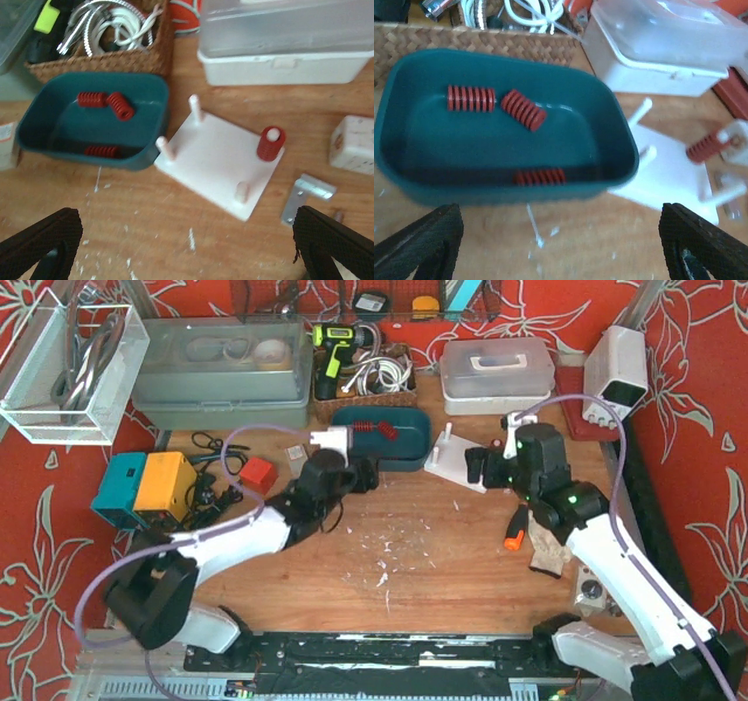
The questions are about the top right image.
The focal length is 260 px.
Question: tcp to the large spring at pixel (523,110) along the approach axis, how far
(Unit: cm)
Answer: 21.4 centimeters.

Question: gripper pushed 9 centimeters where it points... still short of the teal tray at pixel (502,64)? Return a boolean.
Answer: True

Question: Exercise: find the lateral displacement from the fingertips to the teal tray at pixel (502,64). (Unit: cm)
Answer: Left 6.8 centimeters.

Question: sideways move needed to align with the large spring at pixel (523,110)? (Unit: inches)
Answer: Left 1.8 inches.

